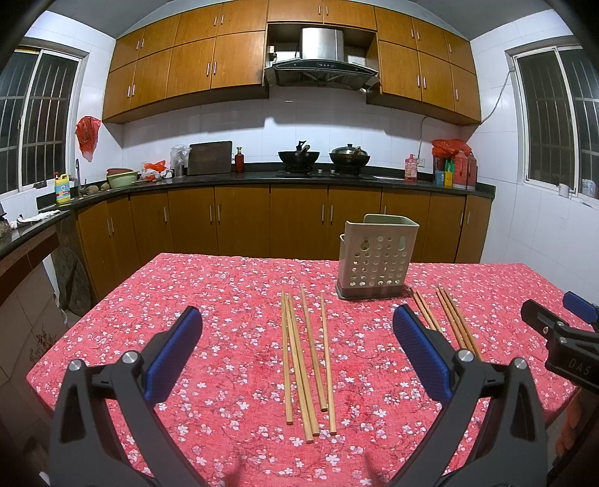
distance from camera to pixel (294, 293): 1.4 feet
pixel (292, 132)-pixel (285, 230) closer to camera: pixel (285, 230)
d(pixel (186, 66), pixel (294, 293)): 6.5 feet
